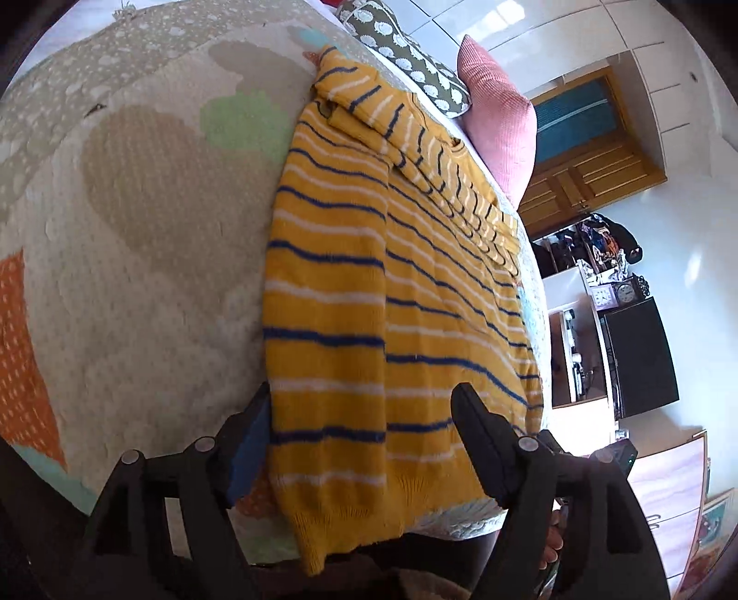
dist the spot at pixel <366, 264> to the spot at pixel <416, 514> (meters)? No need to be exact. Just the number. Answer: 0.13
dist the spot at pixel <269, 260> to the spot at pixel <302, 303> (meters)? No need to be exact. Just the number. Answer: 0.03
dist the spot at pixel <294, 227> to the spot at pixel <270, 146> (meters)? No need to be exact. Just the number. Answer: 0.07
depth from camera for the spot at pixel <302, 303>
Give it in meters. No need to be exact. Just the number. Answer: 0.12
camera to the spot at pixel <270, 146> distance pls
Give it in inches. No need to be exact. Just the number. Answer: 6
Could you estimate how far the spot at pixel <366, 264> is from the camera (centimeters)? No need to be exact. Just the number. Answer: 14
